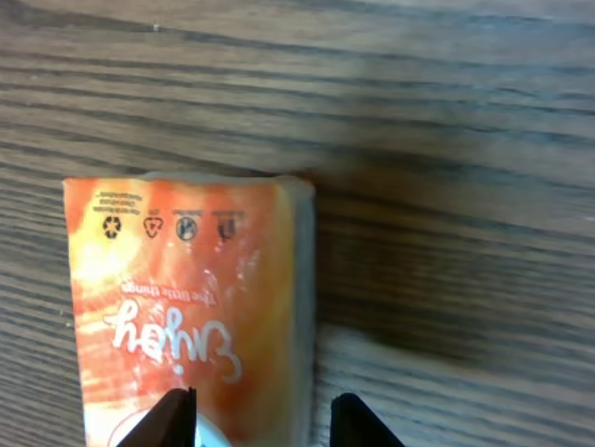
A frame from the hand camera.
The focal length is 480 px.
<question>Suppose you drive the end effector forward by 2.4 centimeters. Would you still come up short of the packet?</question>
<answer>no</answer>
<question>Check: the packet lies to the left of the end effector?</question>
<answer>yes</answer>
